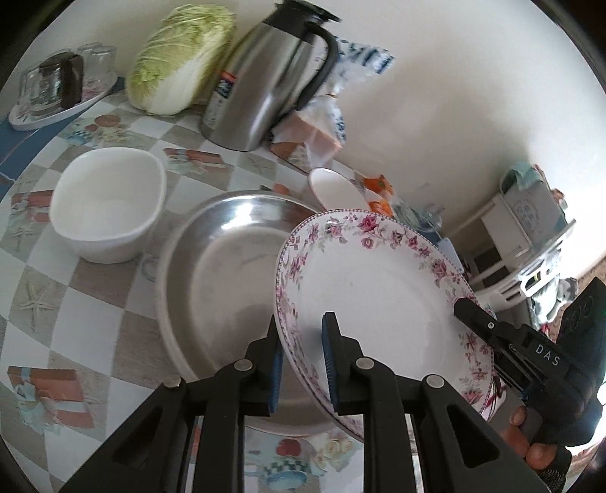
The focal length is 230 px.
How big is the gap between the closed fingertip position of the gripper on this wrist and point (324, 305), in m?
0.021

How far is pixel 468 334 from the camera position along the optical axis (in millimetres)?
153

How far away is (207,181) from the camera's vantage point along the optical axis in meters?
0.279

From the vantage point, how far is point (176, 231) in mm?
164

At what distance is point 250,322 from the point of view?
193 millimetres

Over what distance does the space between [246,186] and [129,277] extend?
20.1 cm

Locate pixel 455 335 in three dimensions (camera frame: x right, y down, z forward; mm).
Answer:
(131, 63, 159)

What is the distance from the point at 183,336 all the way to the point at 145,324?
4.9 cm

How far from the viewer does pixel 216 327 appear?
6.82 inches

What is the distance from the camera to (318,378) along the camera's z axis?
11.1 cm

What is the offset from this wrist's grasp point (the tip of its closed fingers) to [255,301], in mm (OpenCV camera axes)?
(-42, 2, 76)

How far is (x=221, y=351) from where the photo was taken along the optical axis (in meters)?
0.164

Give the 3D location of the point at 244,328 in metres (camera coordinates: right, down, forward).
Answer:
(-0.049, 0.057, 0.187)

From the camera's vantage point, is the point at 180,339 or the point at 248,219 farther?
the point at 248,219

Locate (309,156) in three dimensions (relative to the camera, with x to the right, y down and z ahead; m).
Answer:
(0.013, -0.181, 0.377)

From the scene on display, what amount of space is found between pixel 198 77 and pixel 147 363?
37.8 cm

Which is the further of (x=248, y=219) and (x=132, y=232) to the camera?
(x=248, y=219)

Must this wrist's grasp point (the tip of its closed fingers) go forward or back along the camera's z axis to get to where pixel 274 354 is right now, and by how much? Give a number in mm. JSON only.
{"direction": "back", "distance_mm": 45}

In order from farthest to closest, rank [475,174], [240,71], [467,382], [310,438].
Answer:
[475,174] → [240,71] → [310,438] → [467,382]

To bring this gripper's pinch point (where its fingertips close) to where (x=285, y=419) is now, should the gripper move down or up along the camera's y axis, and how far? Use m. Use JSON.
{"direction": "down", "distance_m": 0.078}

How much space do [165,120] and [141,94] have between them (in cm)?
7.3

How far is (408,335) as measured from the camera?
15.9 centimetres

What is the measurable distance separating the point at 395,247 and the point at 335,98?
0.961 feet

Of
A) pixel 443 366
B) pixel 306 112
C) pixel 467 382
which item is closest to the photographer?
pixel 467 382

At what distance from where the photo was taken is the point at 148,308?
17.0 centimetres

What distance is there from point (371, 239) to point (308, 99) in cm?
22.5

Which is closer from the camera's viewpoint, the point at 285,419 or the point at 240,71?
the point at 285,419
